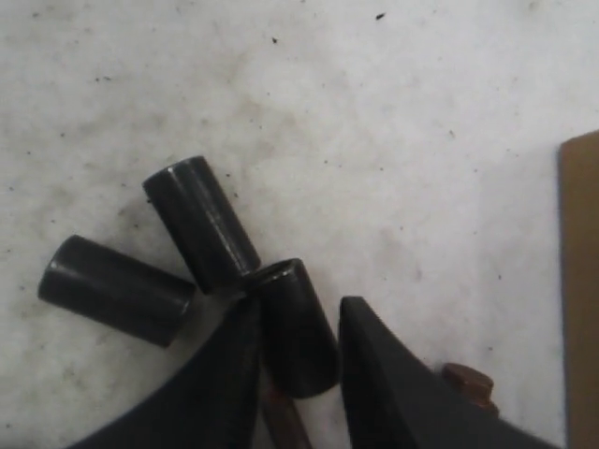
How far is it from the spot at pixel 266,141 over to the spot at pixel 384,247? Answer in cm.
5cm

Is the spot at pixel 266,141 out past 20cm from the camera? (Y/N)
N

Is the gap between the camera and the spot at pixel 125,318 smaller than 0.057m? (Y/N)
N

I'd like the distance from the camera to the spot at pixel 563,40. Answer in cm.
14cm

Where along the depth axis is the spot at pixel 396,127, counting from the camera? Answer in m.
0.13m

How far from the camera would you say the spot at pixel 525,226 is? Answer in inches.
6in

